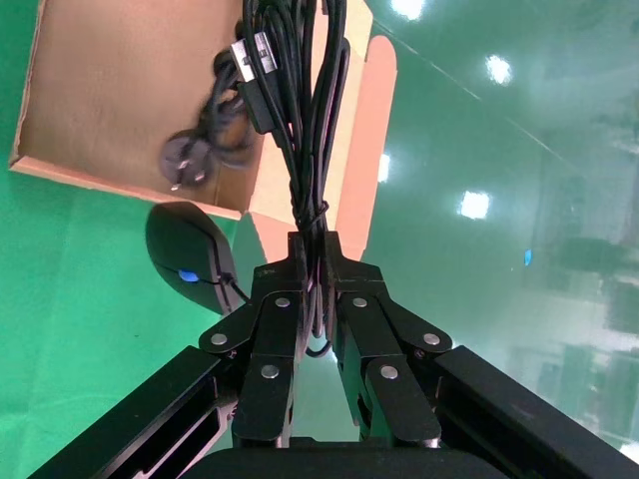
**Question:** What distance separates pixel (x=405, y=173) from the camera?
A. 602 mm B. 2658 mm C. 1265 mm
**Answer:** A

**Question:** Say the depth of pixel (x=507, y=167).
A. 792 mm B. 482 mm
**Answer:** A

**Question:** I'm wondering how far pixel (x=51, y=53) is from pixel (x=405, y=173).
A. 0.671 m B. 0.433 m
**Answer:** B

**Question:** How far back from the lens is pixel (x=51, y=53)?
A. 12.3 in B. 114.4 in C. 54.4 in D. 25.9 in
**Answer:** A

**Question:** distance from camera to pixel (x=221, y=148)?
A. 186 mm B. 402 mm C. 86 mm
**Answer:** B

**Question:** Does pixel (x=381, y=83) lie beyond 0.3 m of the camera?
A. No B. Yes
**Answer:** B

